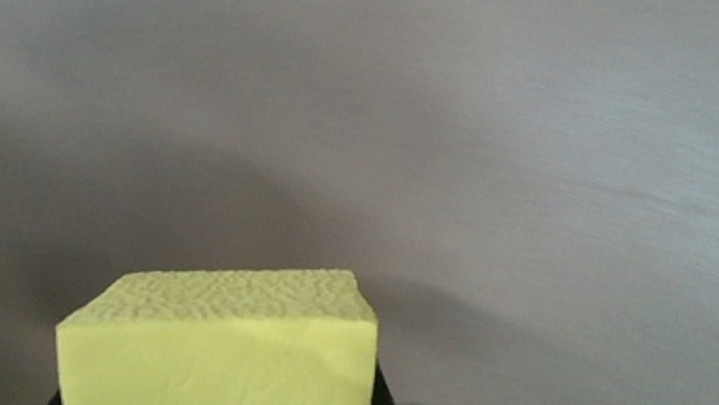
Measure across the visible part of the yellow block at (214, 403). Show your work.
Actual size ≈ 5.7 cm
Edge pixels: (63, 403), (369, 403)
Size in the image = 369 - 63 = 306 px
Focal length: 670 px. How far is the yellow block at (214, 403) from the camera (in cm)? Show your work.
Distance from the camera = focal length · actual size / size in the image = 670 · 5.7 / 306 = 12.5 cm
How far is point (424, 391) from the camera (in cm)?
20.8
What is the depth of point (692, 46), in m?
0.188
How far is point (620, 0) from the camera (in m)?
0.191
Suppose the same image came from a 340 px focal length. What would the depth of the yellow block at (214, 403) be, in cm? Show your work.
Distance from the camera = focal length · actual size / size in the image = 340 · 5.7 / 306 = 6.3 cm
